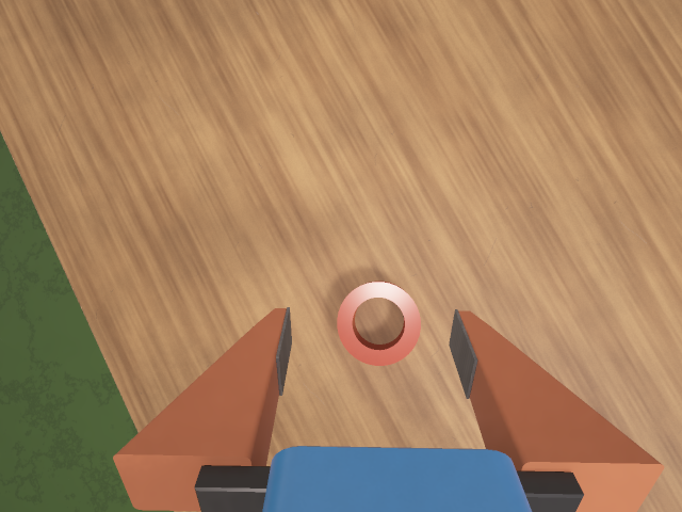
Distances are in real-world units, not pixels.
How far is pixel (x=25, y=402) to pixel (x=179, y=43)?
Roughly 117.3 centimetres
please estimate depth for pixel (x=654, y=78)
Roughly 24.8 centimetres
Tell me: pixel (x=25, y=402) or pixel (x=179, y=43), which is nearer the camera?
Pixel (x=179, y=43)
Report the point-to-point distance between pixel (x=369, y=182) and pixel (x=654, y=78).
Roughly 18.7 centimetres
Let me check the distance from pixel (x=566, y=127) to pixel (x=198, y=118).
Roughly 24.5 centimetres
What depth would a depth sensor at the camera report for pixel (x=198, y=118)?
Roughly 28.3 centimetres
